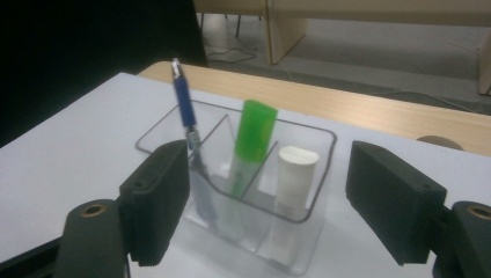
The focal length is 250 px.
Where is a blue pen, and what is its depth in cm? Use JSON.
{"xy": [198, 173], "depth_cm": 15.8}
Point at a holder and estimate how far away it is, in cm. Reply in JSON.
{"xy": [242, 218], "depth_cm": 16.9}
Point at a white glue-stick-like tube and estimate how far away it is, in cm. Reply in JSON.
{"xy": [299, 159], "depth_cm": 16.7}
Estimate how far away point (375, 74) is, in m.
1.597
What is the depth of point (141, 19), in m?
1.081
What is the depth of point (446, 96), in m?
1.363
